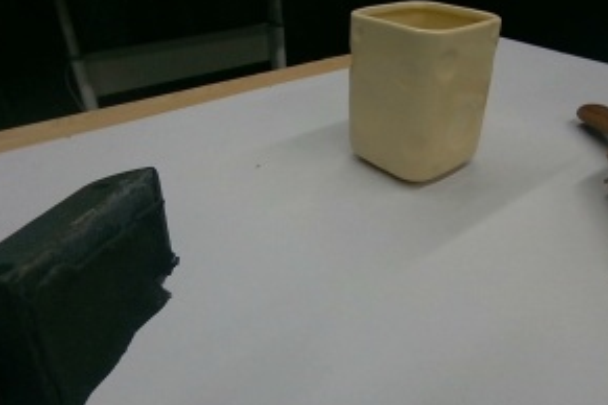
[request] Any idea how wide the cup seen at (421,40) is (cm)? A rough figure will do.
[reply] 10 cm
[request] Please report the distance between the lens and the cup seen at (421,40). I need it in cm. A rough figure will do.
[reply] 27 cm
